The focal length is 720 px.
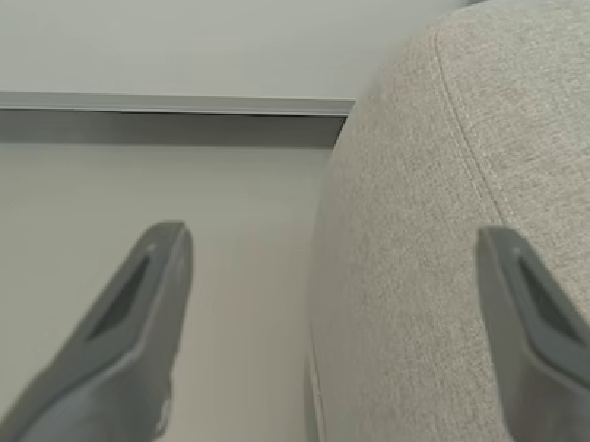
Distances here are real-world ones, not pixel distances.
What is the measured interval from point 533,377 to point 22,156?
727 mm

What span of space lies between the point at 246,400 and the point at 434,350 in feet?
1.085

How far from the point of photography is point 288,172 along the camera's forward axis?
0.749 m

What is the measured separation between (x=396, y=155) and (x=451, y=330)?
0.322ft

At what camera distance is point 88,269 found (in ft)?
2.103

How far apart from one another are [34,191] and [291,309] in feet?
0.934

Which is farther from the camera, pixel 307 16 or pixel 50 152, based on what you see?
pixel 50 152

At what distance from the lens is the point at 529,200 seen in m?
0.258

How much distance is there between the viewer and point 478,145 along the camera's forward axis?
0.942 ft

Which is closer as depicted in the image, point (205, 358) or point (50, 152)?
point (205, 358)

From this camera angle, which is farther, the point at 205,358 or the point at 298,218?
the point at 298,218

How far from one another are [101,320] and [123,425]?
1.3 centimetres

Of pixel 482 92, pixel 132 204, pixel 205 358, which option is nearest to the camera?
pixel 482 92

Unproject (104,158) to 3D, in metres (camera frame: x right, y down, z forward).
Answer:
(-0.198, -0.065, 0.745)

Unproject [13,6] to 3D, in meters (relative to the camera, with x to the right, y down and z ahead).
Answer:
(-0.246, -0.188, 0.620)

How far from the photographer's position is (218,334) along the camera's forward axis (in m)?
0.604

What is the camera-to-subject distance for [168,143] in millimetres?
766

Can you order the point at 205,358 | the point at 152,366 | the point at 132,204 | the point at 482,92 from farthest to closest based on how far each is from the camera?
the point at 132,204 → the point at 205,358 → the point at 482,92 → the point at 152,366

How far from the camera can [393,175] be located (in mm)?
319

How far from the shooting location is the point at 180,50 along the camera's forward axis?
664 millimetres

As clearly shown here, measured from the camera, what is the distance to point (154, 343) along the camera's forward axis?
9.0 centimetres

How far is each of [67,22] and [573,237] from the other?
1.726 feet

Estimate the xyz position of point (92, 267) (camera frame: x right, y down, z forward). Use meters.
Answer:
(-0.180, 0.042, 0.644)
